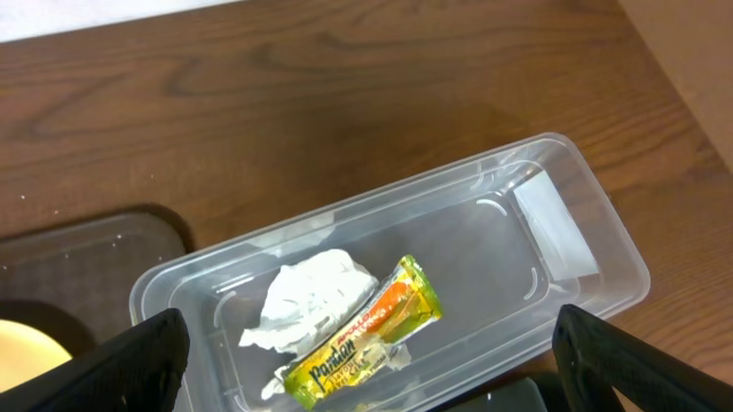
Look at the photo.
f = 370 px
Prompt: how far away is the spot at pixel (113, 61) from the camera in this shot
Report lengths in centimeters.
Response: Estimated at 36.9 cm.

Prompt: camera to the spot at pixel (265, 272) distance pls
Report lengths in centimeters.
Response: It's 31.6 cm away.

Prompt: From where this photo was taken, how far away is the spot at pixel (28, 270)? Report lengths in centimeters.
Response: About 30.2 cm.

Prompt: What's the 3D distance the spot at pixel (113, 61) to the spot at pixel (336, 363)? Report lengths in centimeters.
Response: I'd say 36.0 cm.

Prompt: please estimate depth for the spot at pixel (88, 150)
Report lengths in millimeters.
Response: Its depth is about 339 mm.

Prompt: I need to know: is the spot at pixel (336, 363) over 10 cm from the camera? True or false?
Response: true

